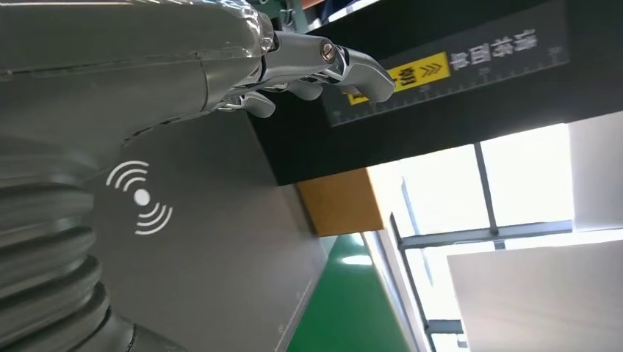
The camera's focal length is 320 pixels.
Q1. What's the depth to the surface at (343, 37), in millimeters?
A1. 274 millimeters

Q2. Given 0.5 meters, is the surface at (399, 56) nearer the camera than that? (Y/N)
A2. Y

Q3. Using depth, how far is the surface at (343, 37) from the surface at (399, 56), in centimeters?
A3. 5.1 centimeters

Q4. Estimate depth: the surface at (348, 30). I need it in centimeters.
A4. 27.1 centimeters

